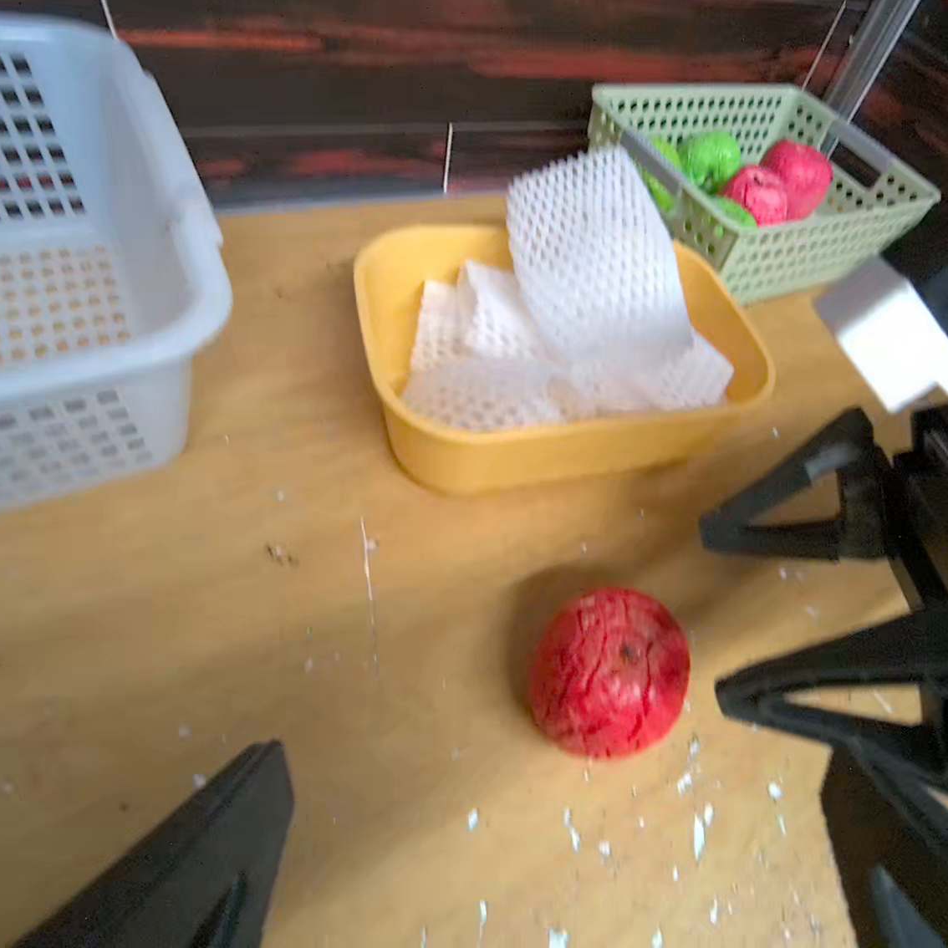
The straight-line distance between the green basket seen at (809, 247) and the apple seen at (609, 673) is 40.5 centimetres.
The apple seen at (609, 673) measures 6.6 centimetres across.
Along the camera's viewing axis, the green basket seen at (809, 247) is 47.9 centimetres out.
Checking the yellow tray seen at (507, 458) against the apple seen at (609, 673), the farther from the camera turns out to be the yellow tray.
